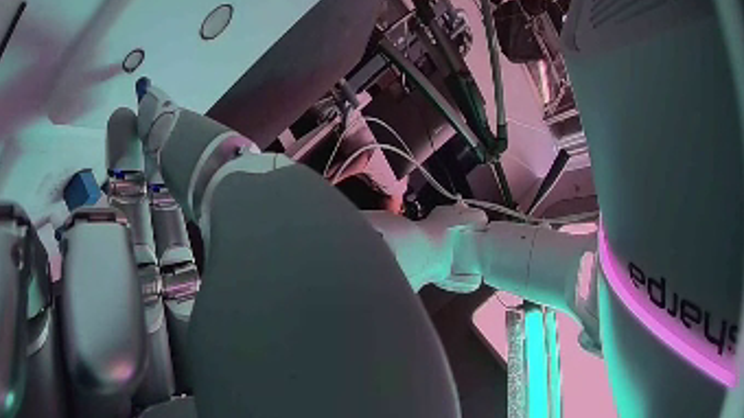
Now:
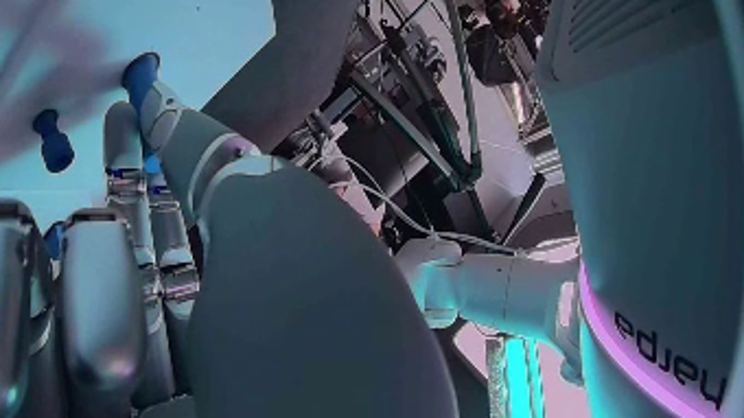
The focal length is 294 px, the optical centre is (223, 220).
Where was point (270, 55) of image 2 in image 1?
[314, 18]
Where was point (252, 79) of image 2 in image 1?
[297, 40]
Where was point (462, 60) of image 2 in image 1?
[491, 34]
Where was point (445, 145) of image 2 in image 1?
[472, 116]
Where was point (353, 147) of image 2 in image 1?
[383, 111]
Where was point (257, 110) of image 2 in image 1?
[295, 72]
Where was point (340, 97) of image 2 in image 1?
[368, 64]
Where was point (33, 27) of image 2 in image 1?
out of view
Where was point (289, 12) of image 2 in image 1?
out of view
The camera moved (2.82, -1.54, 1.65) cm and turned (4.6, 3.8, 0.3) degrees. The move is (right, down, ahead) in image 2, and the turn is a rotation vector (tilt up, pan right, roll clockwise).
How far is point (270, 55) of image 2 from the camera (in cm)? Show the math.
Match in image 1: (314, 18)
Lens distortion: too large to triangulate
Estimated depth ≈ 25.5 cm
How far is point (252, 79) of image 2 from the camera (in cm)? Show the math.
Match in image 1: (297, 40)
Lens distortion: too large to triangulate
Estimated depth ≈ 27.3 cm
